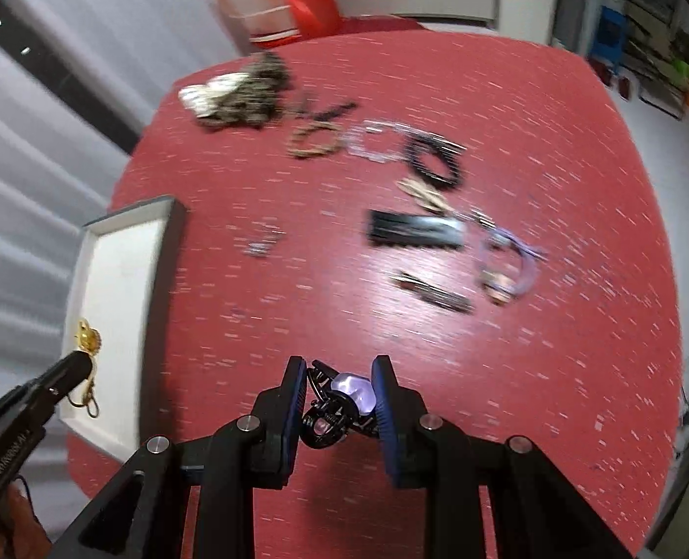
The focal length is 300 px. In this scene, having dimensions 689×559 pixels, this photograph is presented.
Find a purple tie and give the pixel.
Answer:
(512, 264)

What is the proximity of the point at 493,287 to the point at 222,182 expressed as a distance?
0.288m

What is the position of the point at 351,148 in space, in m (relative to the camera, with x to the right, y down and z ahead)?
(0.008, -0.130, 0.279)

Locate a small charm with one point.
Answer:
[264, 244]

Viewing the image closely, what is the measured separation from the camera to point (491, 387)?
190 millimetres

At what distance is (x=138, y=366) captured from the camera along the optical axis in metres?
0.225

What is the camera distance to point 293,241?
0.260 m

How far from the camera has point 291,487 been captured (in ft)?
0.644

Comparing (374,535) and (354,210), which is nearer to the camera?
(374,535)

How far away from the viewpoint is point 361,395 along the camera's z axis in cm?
10.1

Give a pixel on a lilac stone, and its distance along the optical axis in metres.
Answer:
(355, 390), 0.103 metres

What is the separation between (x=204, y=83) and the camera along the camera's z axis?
0.408m

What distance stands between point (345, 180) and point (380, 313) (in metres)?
0.127

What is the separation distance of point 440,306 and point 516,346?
6.7cm

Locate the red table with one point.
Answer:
[517,372]

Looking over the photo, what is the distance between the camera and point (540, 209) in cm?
22.0

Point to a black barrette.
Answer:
(413, 229)

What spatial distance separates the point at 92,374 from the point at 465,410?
0.263 meters

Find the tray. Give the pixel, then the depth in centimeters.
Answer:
(114, 268), 30.8 centimeters

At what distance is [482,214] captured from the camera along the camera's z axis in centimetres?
23.0

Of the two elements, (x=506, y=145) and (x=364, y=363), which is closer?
(x=364, y=363)

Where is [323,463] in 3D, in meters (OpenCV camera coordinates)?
(-0.015, 0.139, 0.198)

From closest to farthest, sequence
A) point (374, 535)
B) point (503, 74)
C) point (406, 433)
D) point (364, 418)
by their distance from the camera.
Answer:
point (406, 433), point (364, 418), point (374, 535), point (503, 74)
